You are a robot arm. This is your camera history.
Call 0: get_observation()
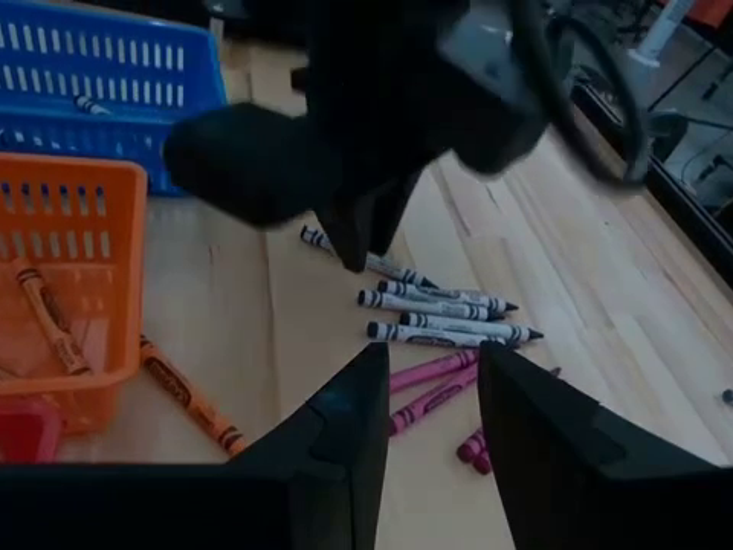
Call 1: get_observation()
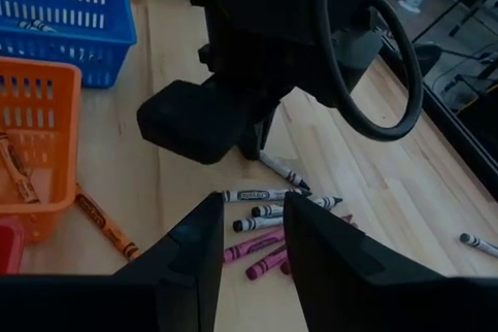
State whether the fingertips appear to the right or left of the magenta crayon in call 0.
left

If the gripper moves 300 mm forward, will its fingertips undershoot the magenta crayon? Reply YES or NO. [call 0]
NO

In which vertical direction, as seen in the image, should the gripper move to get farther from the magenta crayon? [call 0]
up

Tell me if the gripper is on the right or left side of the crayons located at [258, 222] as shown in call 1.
left

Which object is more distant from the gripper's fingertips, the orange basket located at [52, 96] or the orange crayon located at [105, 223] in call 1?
the orange basket

